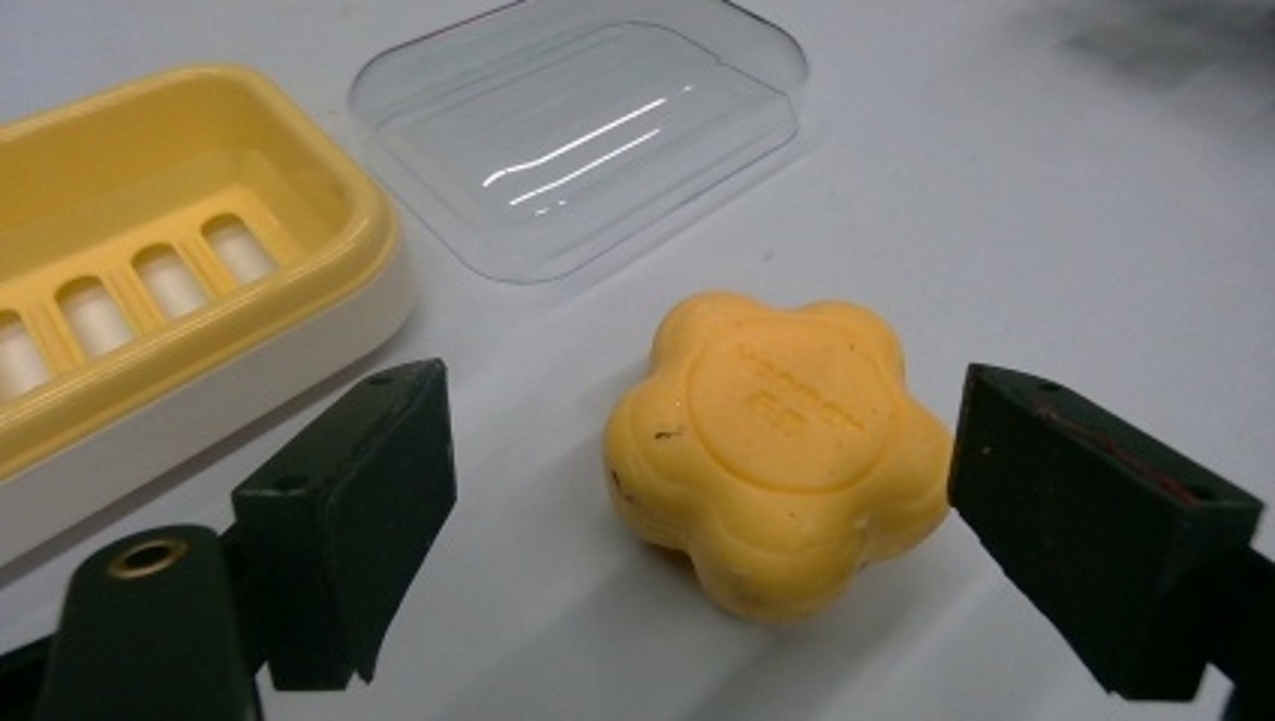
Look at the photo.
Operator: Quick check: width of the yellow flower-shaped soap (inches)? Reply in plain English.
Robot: To fit around the yellow flower-shaped soap, the fingers should spread 2.3 in.
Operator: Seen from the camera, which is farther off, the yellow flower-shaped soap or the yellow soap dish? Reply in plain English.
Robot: Between the yellow soap dish and the yellow flower-shaped soap, the one that lies farther from the camera is the yellow soap dish.
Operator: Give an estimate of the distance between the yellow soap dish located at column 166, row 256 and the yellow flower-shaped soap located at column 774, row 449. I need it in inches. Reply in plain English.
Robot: From the yellow soap dish to the yellow flower-shaped soap it is 6.4 in.
